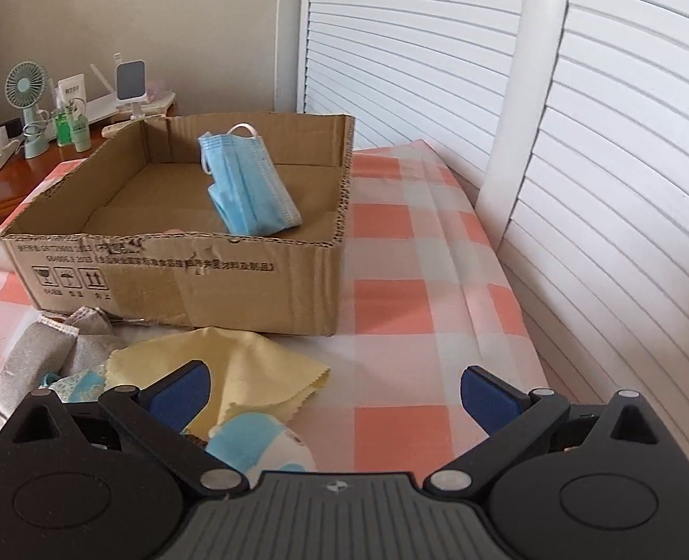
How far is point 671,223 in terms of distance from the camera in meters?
0.21

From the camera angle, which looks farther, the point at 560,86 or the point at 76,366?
the point at 560,86

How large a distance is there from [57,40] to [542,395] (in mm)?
1114

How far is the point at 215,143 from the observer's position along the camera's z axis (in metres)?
0.27

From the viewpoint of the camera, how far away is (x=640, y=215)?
0.23 m

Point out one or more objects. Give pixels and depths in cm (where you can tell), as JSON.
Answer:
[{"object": "blue toy", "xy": [256, 446]}, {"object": "yellow cloth", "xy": [235, 368], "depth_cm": 22.1}, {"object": "box", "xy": [183, 279], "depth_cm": 21.7}, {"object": "mask", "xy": [246, 190], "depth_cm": 28.6}]

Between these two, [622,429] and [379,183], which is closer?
[622,429]

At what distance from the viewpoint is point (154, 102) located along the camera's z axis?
727 mm

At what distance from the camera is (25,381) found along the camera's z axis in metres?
0.18

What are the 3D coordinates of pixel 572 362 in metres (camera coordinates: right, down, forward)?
(0.217, 0.079, 0.323)

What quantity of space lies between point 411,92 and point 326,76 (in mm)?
356

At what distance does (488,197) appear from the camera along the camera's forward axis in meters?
0.39

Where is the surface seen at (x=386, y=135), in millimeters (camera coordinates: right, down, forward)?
(72, -244, 632)

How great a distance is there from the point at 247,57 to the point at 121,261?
906 mm

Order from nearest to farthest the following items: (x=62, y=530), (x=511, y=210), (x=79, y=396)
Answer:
1. (x=62, y=530)
2. (x=79, y=396)
3. (x=511, y=210)

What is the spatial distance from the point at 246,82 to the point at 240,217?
843 millimetres

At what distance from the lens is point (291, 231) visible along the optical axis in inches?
12.50

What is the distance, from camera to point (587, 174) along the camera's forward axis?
270 mm
